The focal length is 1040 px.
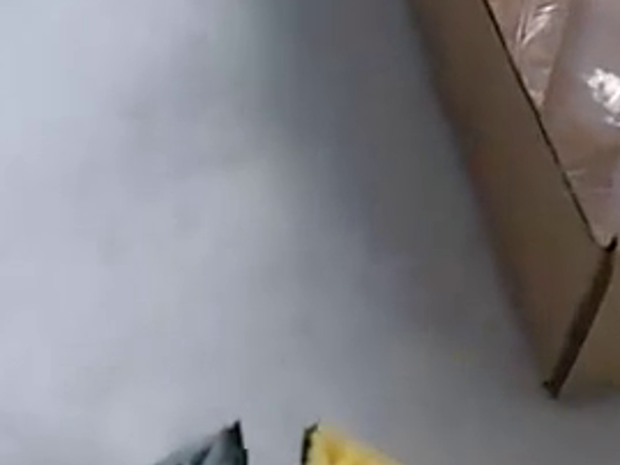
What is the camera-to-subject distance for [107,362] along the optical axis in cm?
22.9

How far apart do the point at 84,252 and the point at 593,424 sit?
0.12 metres

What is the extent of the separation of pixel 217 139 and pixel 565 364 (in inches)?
4.06

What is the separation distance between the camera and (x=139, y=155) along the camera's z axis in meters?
0.26

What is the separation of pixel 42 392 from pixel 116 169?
60 millimetres

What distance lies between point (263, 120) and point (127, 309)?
0.06 m

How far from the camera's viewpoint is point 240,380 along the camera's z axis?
227mm

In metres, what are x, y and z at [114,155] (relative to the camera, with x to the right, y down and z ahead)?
(-0.048, -0.019, 0.258)

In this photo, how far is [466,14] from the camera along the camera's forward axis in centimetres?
22.9

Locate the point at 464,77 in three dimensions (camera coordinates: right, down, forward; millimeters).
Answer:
(35, -36, 240)

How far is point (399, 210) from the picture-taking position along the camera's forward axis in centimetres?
24.9

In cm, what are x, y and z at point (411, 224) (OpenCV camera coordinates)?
(2.4, -0.2, 24.7)

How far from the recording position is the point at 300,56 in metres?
0.27

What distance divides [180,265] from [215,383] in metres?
0.03

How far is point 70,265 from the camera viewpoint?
0.24m

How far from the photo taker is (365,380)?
226 mm

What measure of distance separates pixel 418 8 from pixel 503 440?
0.12 meters

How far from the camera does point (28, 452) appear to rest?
0.22 m
